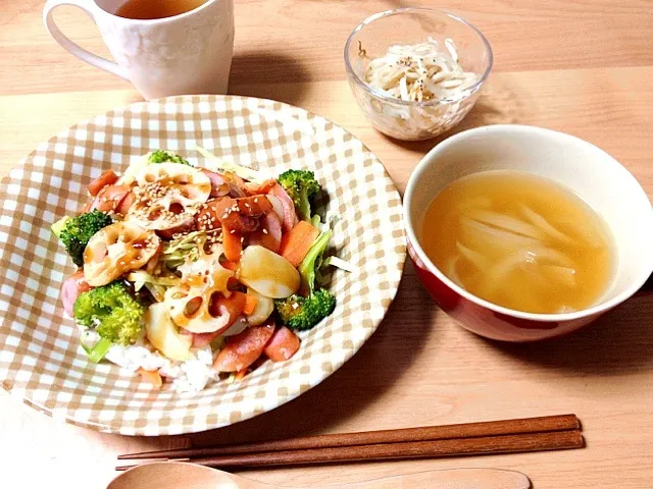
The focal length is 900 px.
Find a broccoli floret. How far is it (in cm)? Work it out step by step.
Location: (314, 297)
Endpoints: (298, 329), (325, 231)
Size in pixels = √((325 - 298)² + (329 - 231)²) = 102 px
Physical size ≈ 5.2 cm
Distance from the camera = focal length · physical size / size in pixels = 900 · 5.2 / 102 = 45.9 cm
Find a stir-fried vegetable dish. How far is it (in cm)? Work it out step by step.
Location: (197, 269)
Endpoints: (64, 281), (346, 263)
Size in pixels = √((346 - 64)² + (281 - 263)²) = 283 px
Physical size ≈ 14.5 cm
Distance from the camera = focal length · physical size / size in pixels = 900 · 14.5 / 283 = 46.1 cm
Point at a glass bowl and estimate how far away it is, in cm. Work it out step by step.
Location: (414, 34)
Endpoints: (351, 89), (491, 48)
Size in pixels = √((491 - 351)² + (89 - 48)²) = 146 px
Physical size ≈ 9.1 cm
Distance from the camera = focal length · physical size / size in pixels = 900 · 9.1 / 146 = 56.1 cm
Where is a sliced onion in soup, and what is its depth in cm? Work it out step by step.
Location: (506, 223)
Endpoints: (467, 212), (545, 236)
Size in pixels = √((545 - 467)² + (236 - 212)²) = 82 px
Physical size ≈ 4.1 cm
Distance from the camera = focal length · physical size / size in pixels = 900 · 4.1 / 82 = 45.0 cm
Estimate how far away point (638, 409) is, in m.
0.431
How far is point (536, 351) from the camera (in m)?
0.451
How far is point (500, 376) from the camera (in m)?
0.445
